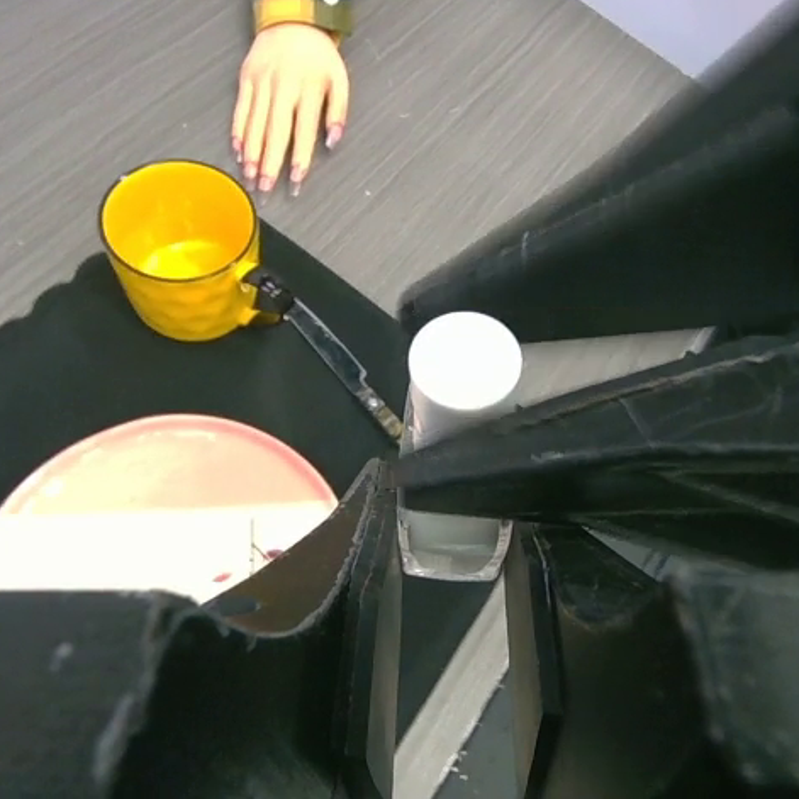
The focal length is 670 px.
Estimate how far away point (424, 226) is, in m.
0.541
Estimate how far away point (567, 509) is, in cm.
9.4
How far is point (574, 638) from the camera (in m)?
0.056
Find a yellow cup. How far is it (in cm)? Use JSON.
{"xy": [178, 217], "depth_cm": 44.1}
